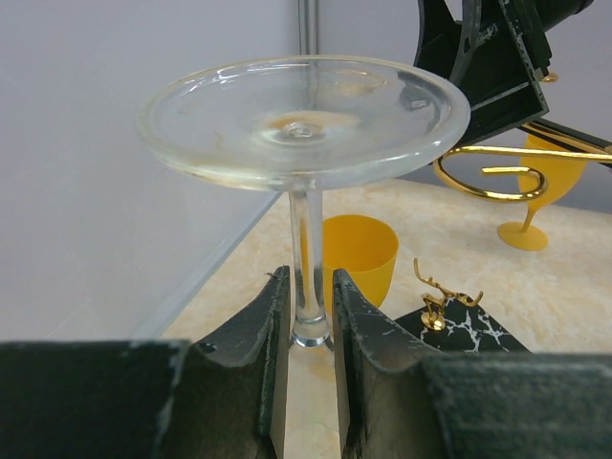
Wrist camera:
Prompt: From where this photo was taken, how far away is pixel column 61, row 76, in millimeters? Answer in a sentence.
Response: The picture puts pixel column 61, row 76 at a depth of 322 mm.

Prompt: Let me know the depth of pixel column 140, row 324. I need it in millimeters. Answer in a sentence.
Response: Relative to the camera, pixel column 140, row 324 sits at a depth of 466 mm.

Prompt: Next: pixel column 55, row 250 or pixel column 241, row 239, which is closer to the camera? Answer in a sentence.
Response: In this photo, of pixel column 55, row 250 and pixel column 241, row 239, the one closer to the camera is pixel column 55, row 250.

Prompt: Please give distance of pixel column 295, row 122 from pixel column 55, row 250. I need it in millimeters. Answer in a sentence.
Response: The distance of pixel column 295, row 122 from pixel column 55, row 250 is about 319 mm.

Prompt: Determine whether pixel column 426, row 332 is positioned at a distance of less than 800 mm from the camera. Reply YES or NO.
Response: YES

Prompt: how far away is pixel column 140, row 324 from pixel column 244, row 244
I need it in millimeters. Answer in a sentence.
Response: As the crow flies, pixel column 244, row 244 to pixel column 140, row 324 is 199 mm.

